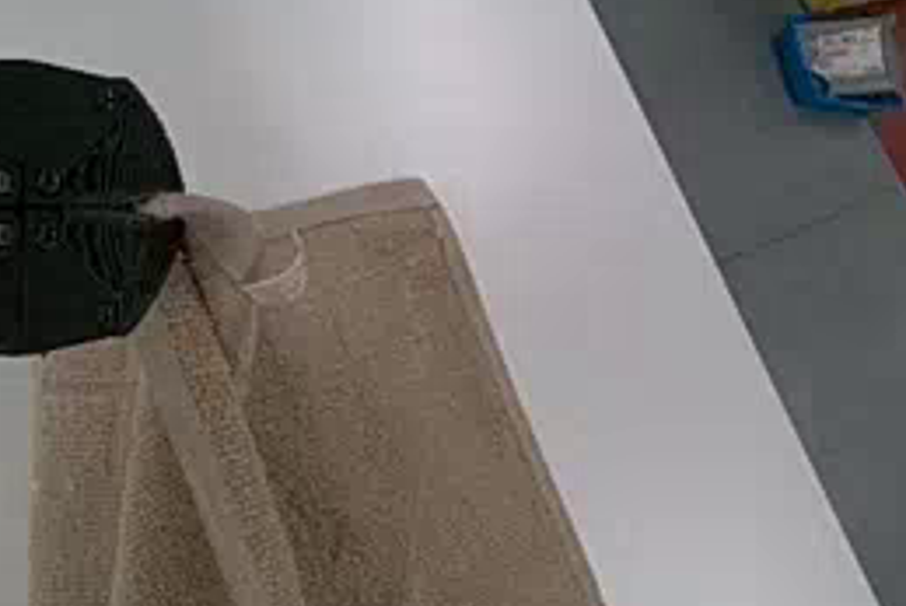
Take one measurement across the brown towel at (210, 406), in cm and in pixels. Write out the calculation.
True size ≈ 18.7 cm
Endpoints: (36, 406), (519, 406)
Size in the image = 519 − 36 = 483 px
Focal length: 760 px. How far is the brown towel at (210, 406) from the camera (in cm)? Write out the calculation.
Distance = focal length × true size / size in the image = 760 × 18.7 / 483 = 29.4 cm
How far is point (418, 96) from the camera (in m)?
0.370
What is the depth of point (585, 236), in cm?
37.7
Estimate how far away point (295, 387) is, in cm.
29.1
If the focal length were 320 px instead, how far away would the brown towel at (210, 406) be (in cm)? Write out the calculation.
Distance = focal length × true size / size in the image = 320 × 18.7 / 483 = 12.4 cm
